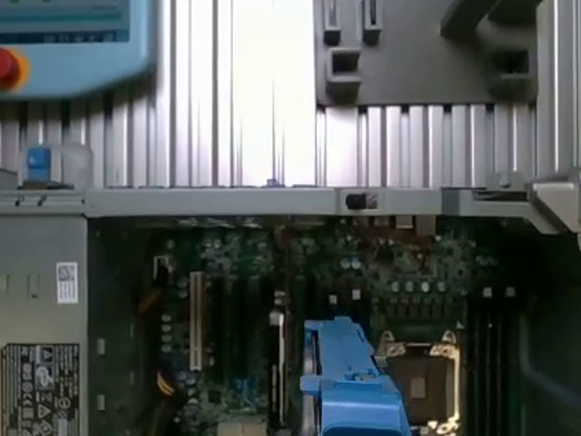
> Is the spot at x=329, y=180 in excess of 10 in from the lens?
Yep.
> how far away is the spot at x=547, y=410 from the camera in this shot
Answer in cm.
That's 42.6 cm.
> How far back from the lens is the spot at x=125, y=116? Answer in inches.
Somewhere near 20.1 in.
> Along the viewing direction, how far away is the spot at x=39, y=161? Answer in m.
That's 0.348 m.
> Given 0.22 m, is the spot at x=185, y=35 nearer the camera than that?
Nope.
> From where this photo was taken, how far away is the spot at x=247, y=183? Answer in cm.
Close to 50.6 cm.
